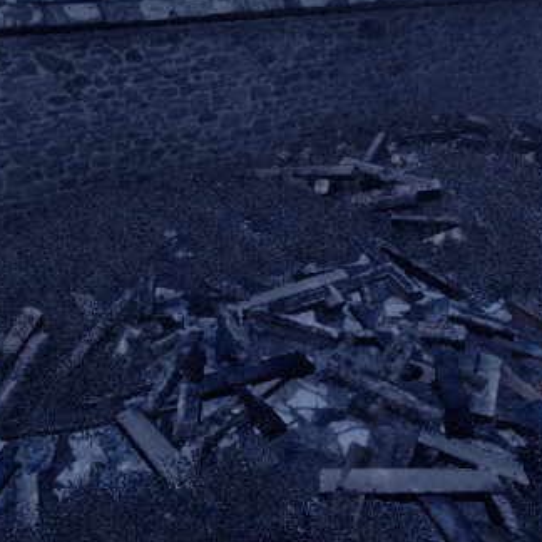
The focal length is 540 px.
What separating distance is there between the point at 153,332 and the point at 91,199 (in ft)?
9.85

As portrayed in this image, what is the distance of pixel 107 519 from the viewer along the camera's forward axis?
394 cm

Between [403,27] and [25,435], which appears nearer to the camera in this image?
[25,435]

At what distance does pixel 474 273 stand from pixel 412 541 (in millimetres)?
3415

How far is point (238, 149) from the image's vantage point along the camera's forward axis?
9.11 m

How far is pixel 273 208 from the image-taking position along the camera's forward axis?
8.09 meters

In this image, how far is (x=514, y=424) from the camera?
186 inches

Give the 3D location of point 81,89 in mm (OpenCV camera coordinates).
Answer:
(-2653, -2555, 7266)

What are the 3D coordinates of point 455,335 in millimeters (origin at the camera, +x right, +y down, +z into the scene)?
(1927, 645, 5672)

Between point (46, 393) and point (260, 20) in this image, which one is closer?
point (46, 393)

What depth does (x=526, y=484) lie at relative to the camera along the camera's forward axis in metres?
4.06

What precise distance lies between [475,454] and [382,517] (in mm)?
987

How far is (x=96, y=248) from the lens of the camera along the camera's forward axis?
6.58m

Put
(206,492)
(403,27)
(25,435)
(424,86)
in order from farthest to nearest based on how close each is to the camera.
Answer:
(424,86), (403,27), (25,435), (206,492)

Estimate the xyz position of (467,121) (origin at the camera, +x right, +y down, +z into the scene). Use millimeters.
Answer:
(4019, -3092, 10695)

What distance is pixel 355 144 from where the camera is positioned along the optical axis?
9.97m

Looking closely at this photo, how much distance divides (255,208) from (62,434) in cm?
456

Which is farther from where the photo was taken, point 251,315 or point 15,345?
point 251,315

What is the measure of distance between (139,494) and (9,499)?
3.22 ft

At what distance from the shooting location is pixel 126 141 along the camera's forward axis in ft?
26.2

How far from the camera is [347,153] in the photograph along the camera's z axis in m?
9.38

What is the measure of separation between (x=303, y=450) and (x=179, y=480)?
1119 millimetres

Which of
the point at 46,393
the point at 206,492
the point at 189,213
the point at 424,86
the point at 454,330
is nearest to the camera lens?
the point at 206,492
